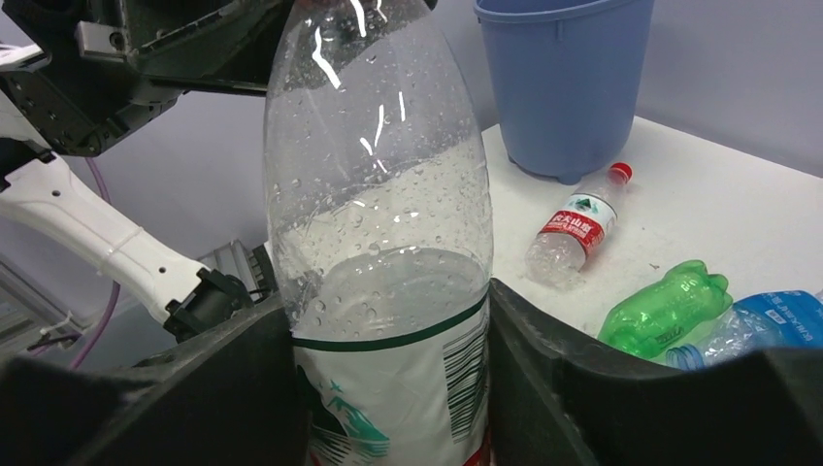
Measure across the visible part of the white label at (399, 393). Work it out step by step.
Real size ≈ 4.5 cm
Edge pixels: (309, 408), (487, 380)
Size in the image = √((487 − 309)² + (408 − 380)²) = 180 px
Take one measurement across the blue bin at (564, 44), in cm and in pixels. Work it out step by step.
Real size ≈ 19.9 cm
Edge pixels: (494, 92), (638, 92)
Size in the image = 638 − 494 = 144 px
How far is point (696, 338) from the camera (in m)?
0.41
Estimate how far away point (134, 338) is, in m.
0.64
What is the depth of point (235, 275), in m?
0.70
